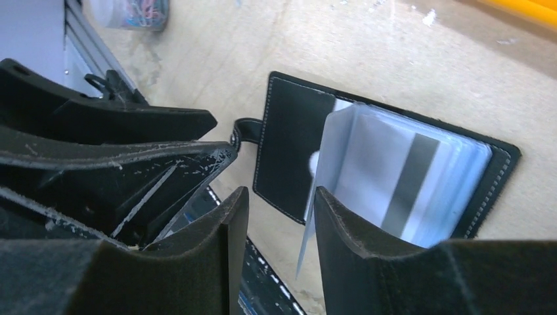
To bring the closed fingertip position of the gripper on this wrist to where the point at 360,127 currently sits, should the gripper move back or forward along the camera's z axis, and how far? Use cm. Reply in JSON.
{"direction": "forward", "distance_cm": 2.3}

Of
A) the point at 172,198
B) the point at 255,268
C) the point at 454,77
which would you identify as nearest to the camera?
the point at 454,77

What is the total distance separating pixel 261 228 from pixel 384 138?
0.15 m

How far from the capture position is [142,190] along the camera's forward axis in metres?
0.15

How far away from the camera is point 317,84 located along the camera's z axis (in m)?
0.19

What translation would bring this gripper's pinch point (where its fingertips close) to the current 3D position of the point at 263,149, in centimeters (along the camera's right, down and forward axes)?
(-1.5, -2.6, 8.2)

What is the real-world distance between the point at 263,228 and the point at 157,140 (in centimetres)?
12.3

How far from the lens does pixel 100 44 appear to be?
16.73 inches

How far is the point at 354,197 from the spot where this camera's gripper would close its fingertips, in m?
0.06

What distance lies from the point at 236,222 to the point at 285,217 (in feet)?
0.44

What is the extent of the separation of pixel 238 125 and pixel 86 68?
1.338ft

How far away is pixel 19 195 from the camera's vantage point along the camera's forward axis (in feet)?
0.38

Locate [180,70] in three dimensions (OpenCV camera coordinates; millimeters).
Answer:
(-111, -98, 303)

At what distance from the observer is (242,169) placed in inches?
10.57

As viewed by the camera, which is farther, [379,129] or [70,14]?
[70,14]

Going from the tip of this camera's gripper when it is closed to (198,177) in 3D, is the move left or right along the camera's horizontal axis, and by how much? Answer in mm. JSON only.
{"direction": "left", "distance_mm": 49}

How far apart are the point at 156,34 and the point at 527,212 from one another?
1.189 ft

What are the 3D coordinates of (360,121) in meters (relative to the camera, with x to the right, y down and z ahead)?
(0.046, -0.025, 0.173)

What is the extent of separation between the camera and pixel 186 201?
16.7 centimetres

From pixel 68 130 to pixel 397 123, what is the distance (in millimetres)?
193

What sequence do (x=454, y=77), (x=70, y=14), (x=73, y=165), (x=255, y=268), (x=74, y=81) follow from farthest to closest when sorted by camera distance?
(x=74, y=81), (x=70, y=14), (x=255, y=268), (x=454, y=77), (x=73, y=165)

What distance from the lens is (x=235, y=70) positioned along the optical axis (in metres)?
0.25

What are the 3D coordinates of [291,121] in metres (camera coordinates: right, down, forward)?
(0.005, -0.030, 0.207)

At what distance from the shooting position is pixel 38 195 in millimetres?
122

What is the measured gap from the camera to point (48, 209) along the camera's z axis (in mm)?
123

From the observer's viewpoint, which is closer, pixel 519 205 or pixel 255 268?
pixel 519 205

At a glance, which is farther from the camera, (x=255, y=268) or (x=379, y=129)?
(x=255, y=268)
